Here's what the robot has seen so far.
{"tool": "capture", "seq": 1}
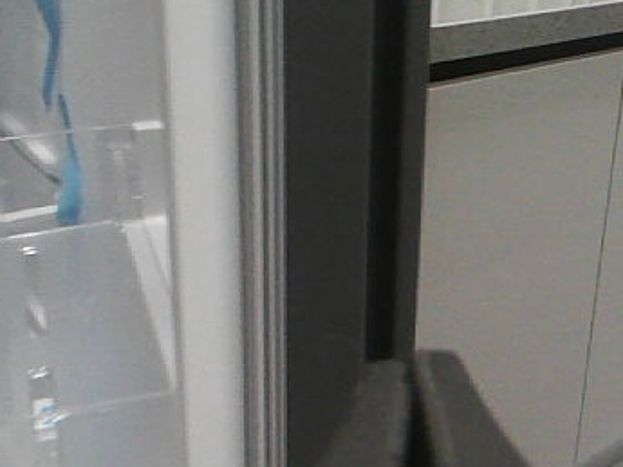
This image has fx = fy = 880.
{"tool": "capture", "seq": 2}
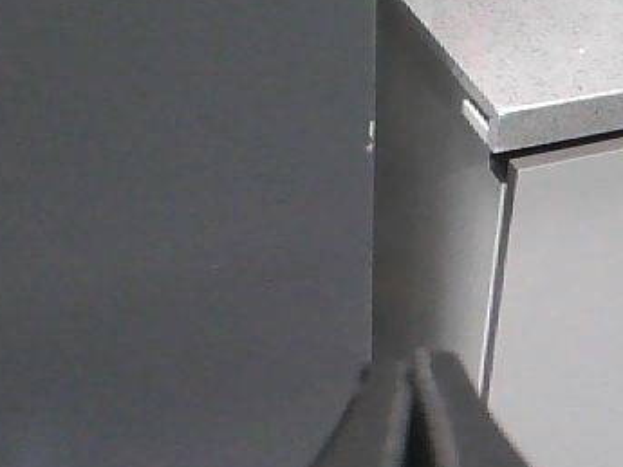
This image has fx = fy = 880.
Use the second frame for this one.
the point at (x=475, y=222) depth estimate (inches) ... 32.5
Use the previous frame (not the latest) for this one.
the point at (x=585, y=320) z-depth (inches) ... 46.9
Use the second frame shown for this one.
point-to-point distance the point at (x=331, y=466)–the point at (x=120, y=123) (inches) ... 21.2
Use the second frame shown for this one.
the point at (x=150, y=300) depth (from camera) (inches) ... 27.4
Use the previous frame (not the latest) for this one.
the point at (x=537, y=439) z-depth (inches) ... 47.1
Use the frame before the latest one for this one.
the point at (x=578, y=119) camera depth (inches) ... 41.4
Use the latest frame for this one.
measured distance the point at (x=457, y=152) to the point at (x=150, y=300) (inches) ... 12.3
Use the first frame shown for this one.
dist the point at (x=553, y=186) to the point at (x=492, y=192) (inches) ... 4.3
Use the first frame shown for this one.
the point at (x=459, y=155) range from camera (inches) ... 37.4
